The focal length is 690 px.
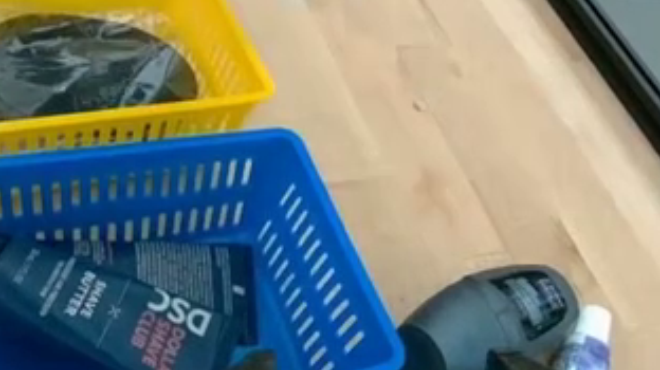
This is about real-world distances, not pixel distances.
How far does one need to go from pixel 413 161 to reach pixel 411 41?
107mm

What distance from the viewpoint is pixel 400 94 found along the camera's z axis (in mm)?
419

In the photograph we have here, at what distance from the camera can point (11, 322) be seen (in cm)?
21.2

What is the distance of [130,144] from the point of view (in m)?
0.256

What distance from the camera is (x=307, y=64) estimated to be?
409 millimetres

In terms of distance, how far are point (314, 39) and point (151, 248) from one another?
0.658ft

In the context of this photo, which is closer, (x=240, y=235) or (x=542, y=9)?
(x=240, y=235)

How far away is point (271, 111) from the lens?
0.376 meters

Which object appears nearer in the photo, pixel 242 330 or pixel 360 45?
pixel 242 330

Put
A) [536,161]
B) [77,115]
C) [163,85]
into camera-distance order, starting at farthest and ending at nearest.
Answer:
[536,161] → [163,85] → [77,115]

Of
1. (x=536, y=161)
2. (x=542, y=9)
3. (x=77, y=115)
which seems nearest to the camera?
(x=77, y=115)

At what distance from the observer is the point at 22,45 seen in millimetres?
289

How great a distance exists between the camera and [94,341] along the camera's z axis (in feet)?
0.703

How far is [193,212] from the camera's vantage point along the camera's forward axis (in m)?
0.288

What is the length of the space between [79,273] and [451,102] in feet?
0.888

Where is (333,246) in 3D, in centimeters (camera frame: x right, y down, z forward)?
(0.1, 2.4, 26.2)

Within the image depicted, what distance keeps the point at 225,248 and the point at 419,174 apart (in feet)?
0.434

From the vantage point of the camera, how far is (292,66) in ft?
1.326

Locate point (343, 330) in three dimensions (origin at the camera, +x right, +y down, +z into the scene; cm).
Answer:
(0.5, 5.5, 25.6)

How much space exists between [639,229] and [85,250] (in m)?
0.316

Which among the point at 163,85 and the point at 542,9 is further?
the point at 542,9

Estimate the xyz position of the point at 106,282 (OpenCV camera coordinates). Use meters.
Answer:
(-0.076, 0.033, 0.229)

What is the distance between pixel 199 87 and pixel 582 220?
22.7 cm
